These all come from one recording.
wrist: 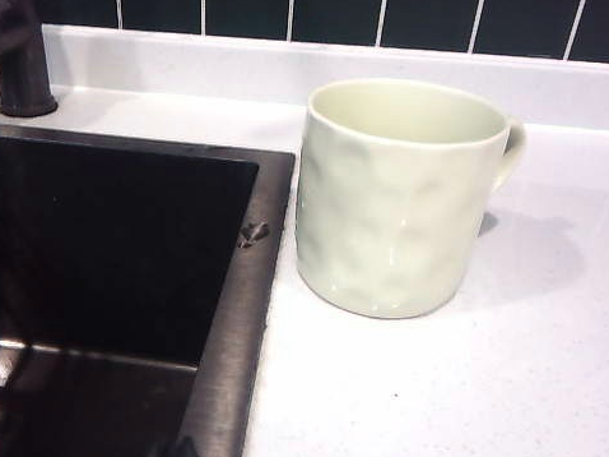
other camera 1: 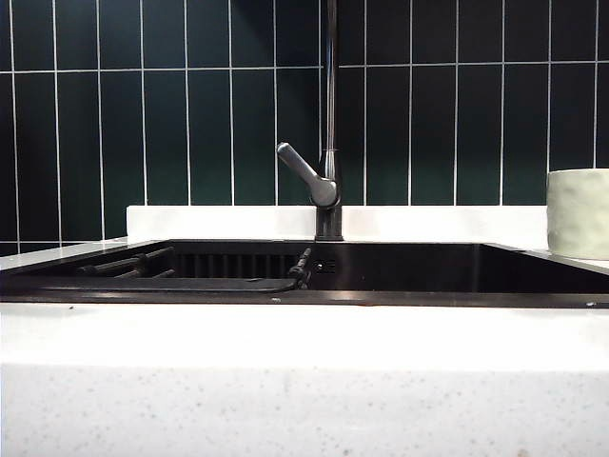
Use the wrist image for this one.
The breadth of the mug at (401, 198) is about 8.4 centimetres.
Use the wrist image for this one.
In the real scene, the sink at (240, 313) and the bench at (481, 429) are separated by 11.3 centimetres, point to point.
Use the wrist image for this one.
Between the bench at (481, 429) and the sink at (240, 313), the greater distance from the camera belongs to the sink.
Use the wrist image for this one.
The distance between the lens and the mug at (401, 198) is 24.6 centimetres.
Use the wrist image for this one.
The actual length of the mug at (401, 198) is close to 12.2 centimetres.
